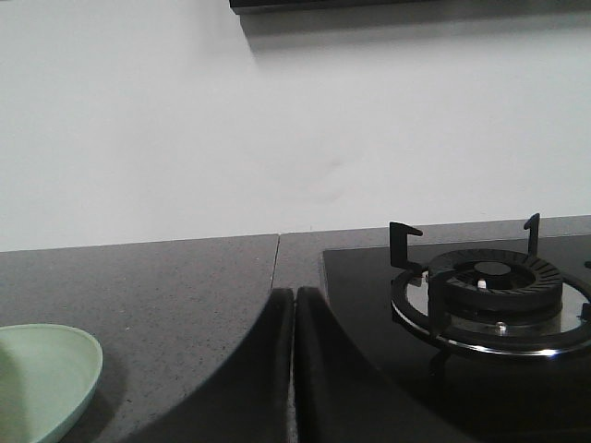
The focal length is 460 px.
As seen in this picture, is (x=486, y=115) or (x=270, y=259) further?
(x=486, y=115)

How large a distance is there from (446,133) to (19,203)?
630 mm

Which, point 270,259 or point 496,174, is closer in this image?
point 270,259

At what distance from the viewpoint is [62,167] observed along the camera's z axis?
2.185ft

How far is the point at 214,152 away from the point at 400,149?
0.27m

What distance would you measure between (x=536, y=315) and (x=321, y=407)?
0.35m

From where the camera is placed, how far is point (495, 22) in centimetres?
62.2

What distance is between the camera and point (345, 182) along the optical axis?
67.3cm

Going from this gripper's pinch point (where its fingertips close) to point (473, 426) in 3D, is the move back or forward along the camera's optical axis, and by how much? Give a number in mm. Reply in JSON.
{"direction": "forward", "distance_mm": 155}

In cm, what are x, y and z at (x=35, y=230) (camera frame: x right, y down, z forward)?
(-39.3, 4.0, 69.0)

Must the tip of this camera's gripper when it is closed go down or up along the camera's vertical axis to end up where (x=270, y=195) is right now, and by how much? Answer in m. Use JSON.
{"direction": "up", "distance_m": 0.043}

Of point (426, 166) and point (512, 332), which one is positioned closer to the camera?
point (512, 332)

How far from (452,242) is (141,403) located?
426 millimetres

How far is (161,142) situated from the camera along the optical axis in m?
0.66

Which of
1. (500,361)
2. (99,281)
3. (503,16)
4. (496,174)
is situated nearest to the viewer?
(500,361)

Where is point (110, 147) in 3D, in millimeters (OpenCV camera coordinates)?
(-269, -81, 659)

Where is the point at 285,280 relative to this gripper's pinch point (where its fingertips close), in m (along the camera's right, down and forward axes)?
(-0.014, 0.057, 0.398)

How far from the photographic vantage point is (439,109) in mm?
650

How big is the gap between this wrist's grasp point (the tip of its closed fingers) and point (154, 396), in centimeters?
25.7

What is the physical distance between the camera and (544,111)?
2.138ft

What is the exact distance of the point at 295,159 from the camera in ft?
2.18

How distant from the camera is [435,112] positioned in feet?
2.13

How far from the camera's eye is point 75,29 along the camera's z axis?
0.62 meters

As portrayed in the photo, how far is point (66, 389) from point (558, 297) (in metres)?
0.38

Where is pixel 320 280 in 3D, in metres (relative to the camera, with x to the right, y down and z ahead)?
(0.025, 0.086, 0.511)

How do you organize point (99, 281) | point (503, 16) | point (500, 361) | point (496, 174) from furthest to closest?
point (496, 174)
point (503, 16)
point (99, 281)
point (500, 361)

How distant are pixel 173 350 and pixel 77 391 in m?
0.08
